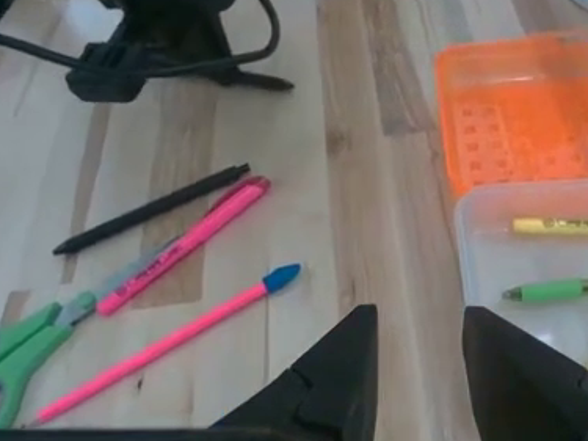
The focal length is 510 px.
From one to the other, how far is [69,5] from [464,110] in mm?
420

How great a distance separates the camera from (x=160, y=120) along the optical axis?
438 mm

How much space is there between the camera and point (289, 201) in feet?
1.19

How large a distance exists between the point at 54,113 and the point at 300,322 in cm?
29.8

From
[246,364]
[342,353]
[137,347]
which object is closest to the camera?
[342,353]

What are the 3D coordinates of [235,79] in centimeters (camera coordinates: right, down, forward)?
(-4.6, -11.8, 44.5)

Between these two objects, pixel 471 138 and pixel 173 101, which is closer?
pixel 471 138

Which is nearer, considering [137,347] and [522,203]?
[522,203]

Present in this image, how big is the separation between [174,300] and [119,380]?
56 millimetres

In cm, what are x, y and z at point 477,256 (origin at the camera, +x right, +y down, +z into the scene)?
(11.4, 2.2, 30.4)

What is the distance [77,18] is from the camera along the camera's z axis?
545mm

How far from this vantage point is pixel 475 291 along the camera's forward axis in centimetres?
28.8

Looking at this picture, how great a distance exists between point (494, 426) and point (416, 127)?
0.32 m

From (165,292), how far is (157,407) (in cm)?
7.3

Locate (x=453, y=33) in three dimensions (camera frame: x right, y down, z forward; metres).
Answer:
(0.137, -0.159, 0.425)

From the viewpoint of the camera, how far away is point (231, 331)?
319 mm

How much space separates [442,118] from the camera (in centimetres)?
35.3

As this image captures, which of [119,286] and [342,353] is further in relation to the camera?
[119,286]

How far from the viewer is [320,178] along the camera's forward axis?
0.37 metres

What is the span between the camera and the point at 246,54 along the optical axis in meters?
0.43

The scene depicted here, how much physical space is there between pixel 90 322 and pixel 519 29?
1.302 feet

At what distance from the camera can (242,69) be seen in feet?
1.48

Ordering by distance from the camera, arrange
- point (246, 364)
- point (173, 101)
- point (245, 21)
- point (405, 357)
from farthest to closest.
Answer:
point (245, 21), point (173, 101), point (246, 364), point (405, 357)
